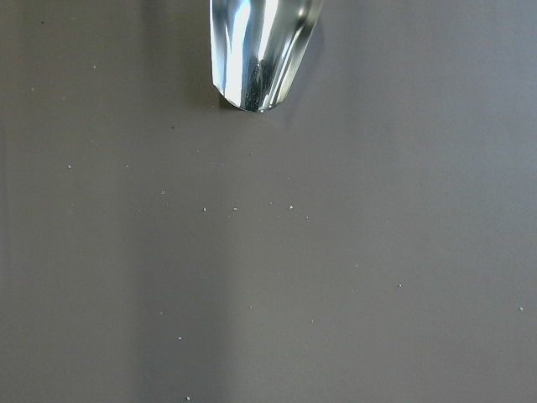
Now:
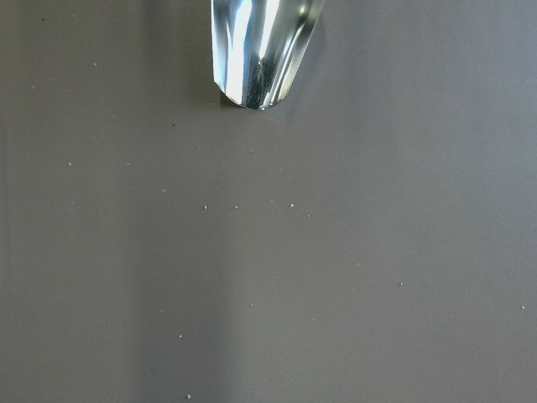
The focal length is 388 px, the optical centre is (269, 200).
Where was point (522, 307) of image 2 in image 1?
[521, 308]
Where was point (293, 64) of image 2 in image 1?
[292, 66]
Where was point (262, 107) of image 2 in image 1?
[261, 110]
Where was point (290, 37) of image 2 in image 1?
[289, 39]
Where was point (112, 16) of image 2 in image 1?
[111, 18]
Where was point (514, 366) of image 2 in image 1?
[513, 367]
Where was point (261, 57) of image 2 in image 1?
[260, 59]
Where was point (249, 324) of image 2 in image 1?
[248, 326]
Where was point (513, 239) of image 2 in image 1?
[512, 241]
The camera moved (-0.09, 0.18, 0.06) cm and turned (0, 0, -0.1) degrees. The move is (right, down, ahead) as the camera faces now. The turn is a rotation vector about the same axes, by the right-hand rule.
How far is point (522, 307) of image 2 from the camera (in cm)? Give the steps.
In image 1: (521, 308)
Lens distortion: small
Corrected for the turn = (521, 308) rotated by (0, 0, 0.1) degrees = (521, 308)
Shift in x = 521 - 522 = -1 px, too small to triangulate
Depth by eye ~ 35.4 cm
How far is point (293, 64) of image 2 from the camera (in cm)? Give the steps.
In image 1: (292, 66)
Lens distortion: small
Corrected for the turn = (292, 66) rotated by (0, 0, 0.1) degrees = (292, 66)
Shift in y = 66 - 64 = 2 px, too small to triangulate
Depth by eye ~ 34.2 cm
